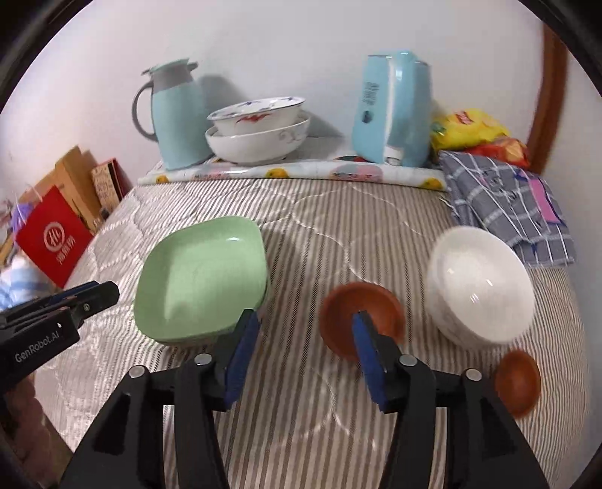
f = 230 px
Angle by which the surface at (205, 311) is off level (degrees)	1
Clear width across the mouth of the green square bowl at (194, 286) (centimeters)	14.2
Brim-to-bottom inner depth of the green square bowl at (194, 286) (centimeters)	3.3
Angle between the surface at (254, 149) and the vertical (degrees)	15
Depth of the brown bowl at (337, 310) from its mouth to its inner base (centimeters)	1.9
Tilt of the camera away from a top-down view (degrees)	42
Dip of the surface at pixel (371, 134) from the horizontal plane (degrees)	87
